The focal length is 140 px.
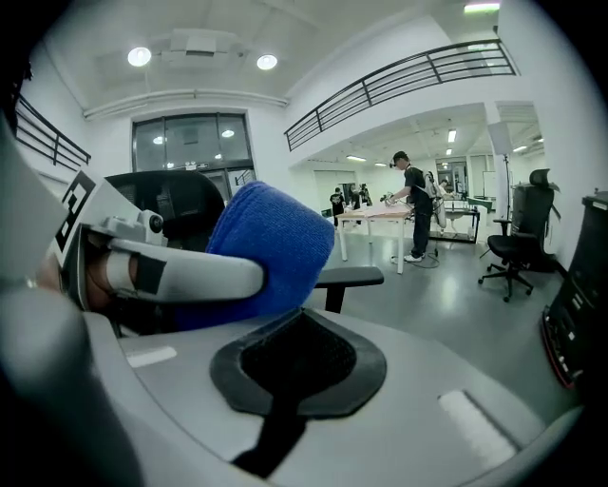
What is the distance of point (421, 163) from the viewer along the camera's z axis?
4.903 meters

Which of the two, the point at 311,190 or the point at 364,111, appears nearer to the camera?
the point at 364,111

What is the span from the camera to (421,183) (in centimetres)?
148.8

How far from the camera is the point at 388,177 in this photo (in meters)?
5.628

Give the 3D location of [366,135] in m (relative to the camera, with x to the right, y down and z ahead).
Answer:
(1.456, -2.390, 2.825)

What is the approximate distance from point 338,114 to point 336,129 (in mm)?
423

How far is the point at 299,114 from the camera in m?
3.787

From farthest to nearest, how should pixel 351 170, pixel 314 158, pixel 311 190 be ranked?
1. pixel 351 170
2. pixel 311 190
3. pixel 314 158

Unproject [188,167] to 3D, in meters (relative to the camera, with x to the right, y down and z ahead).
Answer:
(-3.145, -1.871, 3.047)

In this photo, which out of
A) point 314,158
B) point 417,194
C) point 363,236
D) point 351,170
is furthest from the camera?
point 351,170

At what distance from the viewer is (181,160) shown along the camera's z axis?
2966mm

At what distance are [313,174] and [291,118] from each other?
88.45 inches

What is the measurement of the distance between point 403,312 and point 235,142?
557.6 cm

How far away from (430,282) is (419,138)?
3974 mm

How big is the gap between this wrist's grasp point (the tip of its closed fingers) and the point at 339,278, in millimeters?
357

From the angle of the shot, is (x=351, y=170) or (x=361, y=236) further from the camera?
(x=351, y=170)

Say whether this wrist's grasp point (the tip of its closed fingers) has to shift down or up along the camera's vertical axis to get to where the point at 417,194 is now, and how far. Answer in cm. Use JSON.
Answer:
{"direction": "up", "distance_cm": 61.7}

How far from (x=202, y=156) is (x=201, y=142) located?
1.568ft

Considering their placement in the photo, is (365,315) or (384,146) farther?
(384,146)

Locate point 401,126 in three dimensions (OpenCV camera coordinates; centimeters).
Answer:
(205.6, -235.2, 224.5)

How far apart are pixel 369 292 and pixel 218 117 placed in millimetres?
5859

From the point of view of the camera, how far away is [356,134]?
107.15 inches

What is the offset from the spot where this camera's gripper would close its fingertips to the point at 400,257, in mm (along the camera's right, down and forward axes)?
(1166, 194, 1433)

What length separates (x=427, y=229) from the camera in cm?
166.4

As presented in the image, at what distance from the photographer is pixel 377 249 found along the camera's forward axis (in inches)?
96.92

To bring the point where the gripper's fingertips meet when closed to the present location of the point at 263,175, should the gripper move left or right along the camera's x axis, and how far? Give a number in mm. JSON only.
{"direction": "left", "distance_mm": 1287}

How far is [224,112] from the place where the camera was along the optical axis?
337.8 cm
